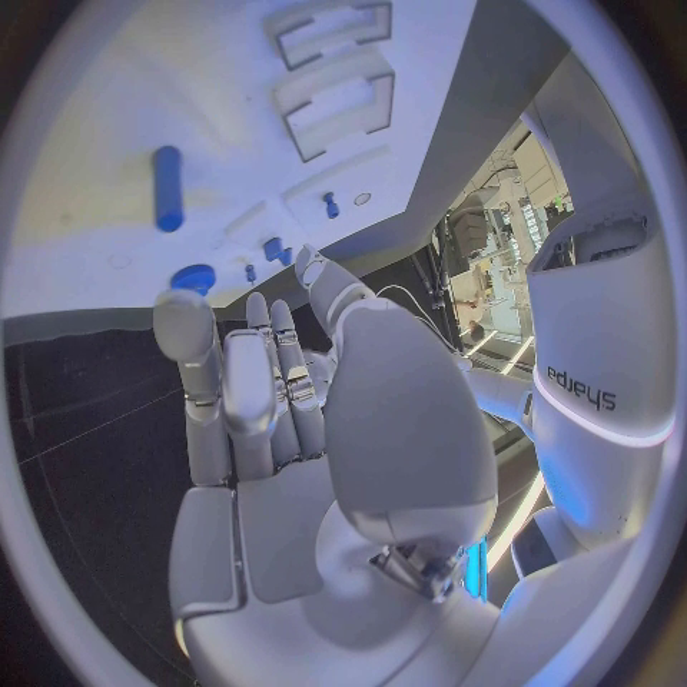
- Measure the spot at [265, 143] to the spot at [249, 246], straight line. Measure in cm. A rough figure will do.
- 13cm
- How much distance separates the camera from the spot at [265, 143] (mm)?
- 104mm
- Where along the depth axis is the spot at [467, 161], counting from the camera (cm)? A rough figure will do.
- 19cm
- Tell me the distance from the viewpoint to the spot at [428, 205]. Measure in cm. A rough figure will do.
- 31cm
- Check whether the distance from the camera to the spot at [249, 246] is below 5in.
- no
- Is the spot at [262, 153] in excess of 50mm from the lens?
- yes
